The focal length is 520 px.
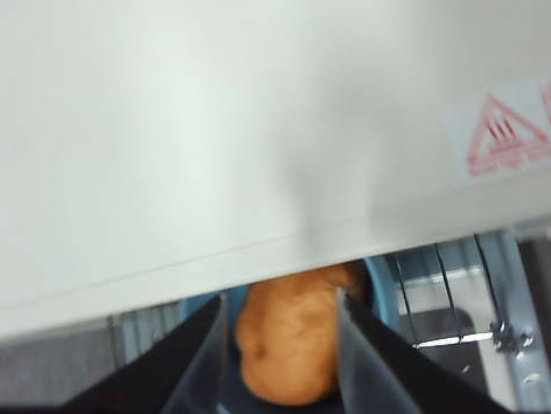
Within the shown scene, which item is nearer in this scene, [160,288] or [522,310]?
[160,288]

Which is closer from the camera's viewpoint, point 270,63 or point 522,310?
point 270,63

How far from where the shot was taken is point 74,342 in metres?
0.49

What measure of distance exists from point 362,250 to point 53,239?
0.14 m

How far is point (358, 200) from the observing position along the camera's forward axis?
16.6 cm

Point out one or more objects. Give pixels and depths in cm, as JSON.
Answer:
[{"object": "orange-brown potato", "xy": [287, 347], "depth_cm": 24.7}]

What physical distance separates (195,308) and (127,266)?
0.06 m

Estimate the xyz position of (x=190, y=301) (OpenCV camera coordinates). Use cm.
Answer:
(-4.1, 4.6, 25.6)

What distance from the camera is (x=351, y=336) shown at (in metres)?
0.12

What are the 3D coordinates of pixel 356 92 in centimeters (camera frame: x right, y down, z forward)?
(2.6, -3.7, 17.0)

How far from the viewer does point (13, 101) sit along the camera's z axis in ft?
0.79

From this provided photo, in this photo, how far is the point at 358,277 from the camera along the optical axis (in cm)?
24.2

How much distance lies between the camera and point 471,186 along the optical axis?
5.97 inches

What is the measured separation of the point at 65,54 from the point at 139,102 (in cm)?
4.8

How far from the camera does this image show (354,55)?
171 millimetres

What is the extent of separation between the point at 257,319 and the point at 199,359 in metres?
0.16

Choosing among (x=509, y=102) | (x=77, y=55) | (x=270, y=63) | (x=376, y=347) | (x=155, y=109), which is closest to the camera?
(x=376, y=347)

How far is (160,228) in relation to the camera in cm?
20.0
